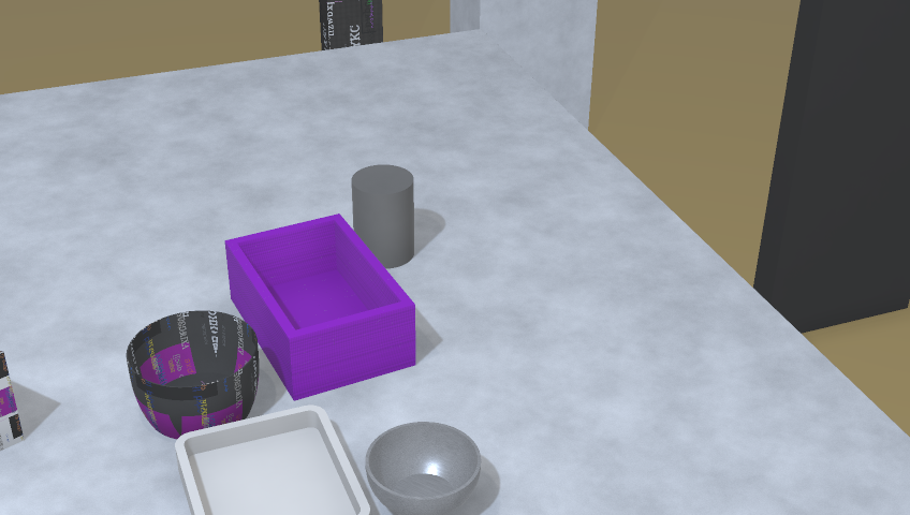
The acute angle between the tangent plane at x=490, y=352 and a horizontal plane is 0°.
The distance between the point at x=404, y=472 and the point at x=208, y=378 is 207 mm.
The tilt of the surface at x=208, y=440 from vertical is 0°.
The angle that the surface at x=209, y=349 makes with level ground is 80°.
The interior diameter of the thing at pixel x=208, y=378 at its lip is 100 mm.
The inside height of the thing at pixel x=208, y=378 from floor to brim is 58 mm.
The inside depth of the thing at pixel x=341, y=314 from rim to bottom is 55 mm.
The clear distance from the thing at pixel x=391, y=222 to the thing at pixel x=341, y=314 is 22 mm.
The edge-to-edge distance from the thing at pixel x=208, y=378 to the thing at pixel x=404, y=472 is 120 mm.
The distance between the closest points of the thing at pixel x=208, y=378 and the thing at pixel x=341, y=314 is 20 mm.
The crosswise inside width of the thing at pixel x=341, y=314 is 93 mm.
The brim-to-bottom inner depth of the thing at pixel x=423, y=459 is 35 mm.
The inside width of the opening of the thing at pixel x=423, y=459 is 79 mm.
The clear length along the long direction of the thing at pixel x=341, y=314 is 149 mm.
